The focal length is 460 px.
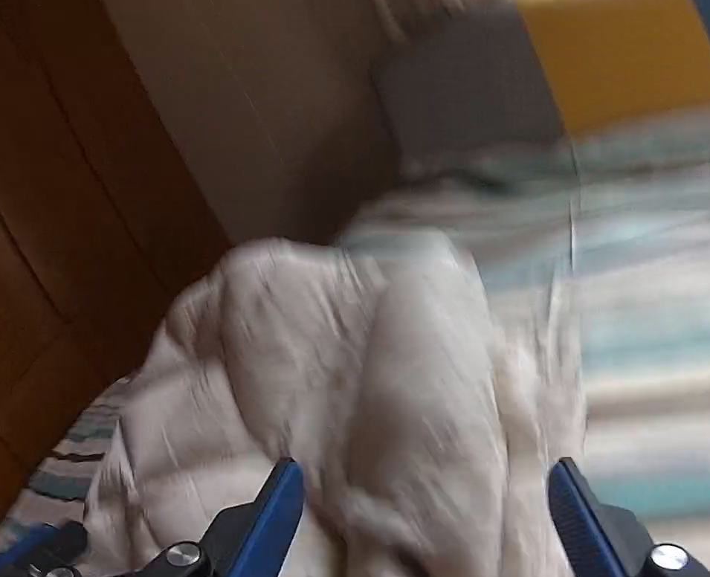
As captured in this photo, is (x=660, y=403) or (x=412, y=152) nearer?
(x=660, y=403)

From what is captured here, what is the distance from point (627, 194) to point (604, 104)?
0.410 m

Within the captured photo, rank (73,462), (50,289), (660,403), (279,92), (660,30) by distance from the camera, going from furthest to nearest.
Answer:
(279,92), (50,289), (660,30), (73,462), (660,403)

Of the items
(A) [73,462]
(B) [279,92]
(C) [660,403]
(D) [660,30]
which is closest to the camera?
(C) [660,403]

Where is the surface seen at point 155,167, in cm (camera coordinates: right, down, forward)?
(-75.8, -46.9, 158.2)

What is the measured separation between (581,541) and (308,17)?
4.708 feet

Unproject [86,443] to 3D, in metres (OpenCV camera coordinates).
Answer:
(-0.432, 0.221, 0.606)

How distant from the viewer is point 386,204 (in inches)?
34.48

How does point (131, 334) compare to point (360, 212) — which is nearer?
point (360, 212)

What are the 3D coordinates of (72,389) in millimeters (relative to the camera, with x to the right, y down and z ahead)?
(-869, 265, 1181)

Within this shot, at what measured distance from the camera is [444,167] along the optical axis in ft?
2.999

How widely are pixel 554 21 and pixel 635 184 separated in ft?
1.620

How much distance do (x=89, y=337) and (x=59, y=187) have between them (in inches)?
19.31

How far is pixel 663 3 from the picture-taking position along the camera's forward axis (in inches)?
25.63

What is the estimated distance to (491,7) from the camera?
32.71 inches

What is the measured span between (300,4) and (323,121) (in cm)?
39.4

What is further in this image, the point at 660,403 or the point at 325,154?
the point at 325,154

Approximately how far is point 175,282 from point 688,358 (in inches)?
64.06

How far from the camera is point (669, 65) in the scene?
0.690 m

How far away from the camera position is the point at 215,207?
1.770 metres

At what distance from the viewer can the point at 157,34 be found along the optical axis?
1.372 m

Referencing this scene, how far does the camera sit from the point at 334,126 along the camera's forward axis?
54.96 inches

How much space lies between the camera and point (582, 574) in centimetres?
6.9
